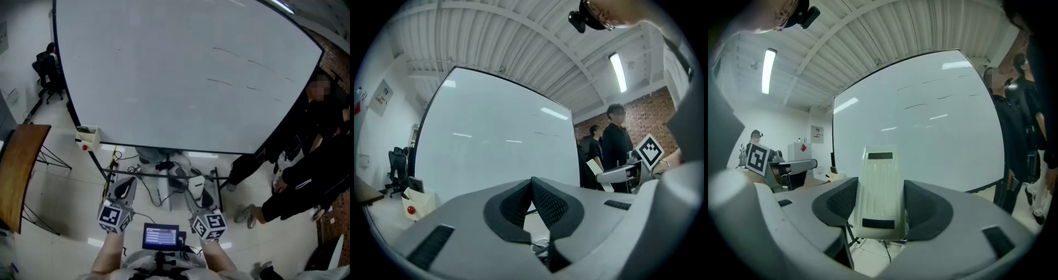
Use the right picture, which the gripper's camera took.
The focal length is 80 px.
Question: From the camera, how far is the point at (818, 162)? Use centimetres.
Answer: 220.5 cm

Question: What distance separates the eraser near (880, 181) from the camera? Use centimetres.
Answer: 8.1 cm

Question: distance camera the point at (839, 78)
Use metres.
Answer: 1.538 m

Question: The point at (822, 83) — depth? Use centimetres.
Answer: 152.4 cm

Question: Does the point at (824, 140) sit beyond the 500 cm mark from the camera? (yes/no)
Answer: no

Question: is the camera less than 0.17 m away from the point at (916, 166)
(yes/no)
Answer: no

